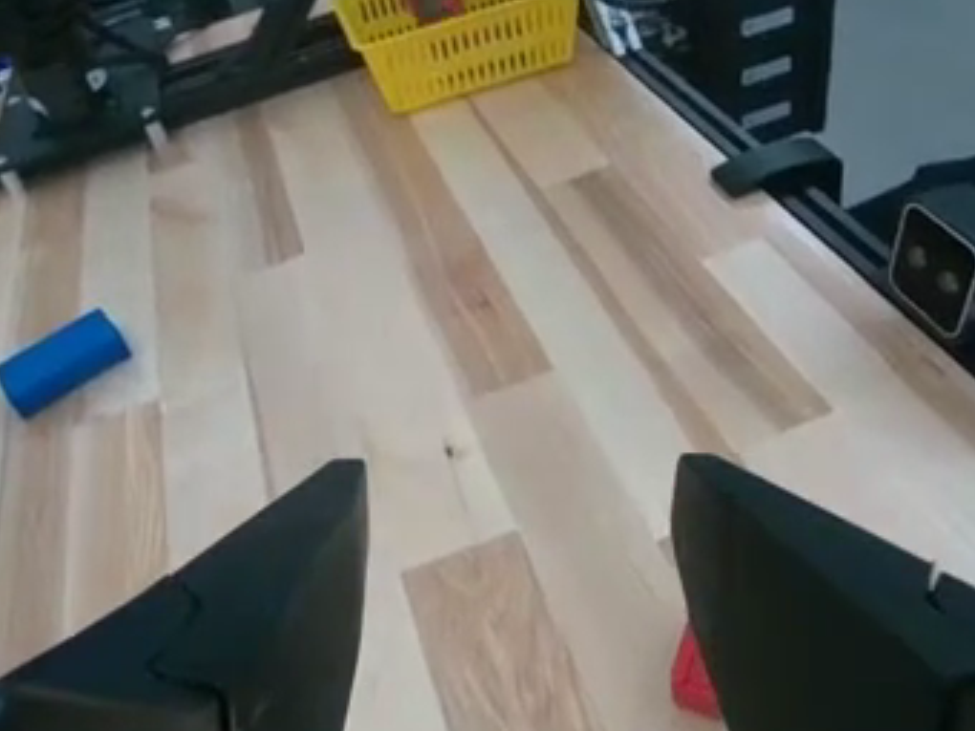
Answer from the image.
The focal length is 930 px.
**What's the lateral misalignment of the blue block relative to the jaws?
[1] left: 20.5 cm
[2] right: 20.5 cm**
1

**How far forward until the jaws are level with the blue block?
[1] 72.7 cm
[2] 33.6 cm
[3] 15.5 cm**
2

